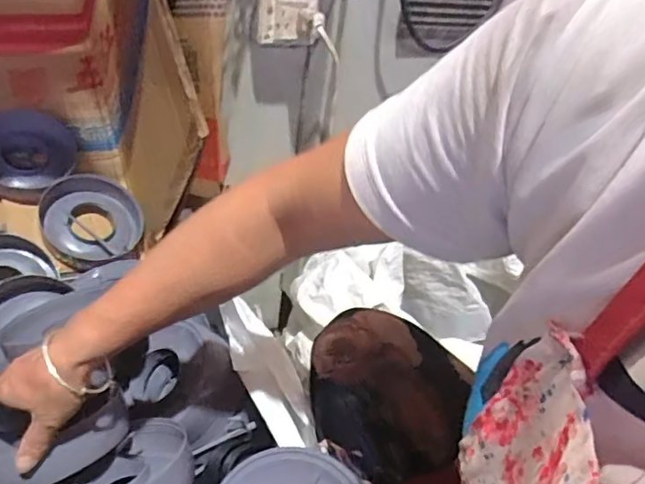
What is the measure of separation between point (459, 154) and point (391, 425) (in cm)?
26.9

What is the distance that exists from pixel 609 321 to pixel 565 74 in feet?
0.317

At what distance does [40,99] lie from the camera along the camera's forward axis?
38.03 inches

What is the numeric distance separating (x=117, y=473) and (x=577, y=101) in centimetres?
50.4

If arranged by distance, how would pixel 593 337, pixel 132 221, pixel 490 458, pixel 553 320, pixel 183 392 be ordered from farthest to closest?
1. pixel 132 221
2. pixel 183 392
3. pixel 490 458
4. pixel 553 320
5. pixel 593 337

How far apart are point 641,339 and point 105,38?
0.974m

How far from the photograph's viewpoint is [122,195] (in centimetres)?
91.2

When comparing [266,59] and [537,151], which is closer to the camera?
[537,151]

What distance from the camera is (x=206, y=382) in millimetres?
616

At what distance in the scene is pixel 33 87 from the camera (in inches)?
38.09

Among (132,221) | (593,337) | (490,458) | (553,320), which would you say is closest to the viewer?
(593,337)

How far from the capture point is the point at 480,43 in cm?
28.1

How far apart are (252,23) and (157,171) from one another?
0.260 m

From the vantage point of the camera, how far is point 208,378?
620mm

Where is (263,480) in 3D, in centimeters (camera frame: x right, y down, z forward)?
(-5.4, 21.5, 48.0)

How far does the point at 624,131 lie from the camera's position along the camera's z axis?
0.728ft

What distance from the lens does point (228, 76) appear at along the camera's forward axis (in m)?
0.839

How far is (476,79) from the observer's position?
276 millimetres

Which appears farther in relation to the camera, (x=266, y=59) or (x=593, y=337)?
(x=266, y=59)

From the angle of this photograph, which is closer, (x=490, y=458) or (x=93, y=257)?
(x=490, y=458)

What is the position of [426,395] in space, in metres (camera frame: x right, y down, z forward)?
(0.087, 0.132, 0.477)

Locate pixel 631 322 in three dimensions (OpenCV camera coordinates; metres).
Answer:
(0.105, 0.029, 0.205)

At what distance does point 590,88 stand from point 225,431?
508mm
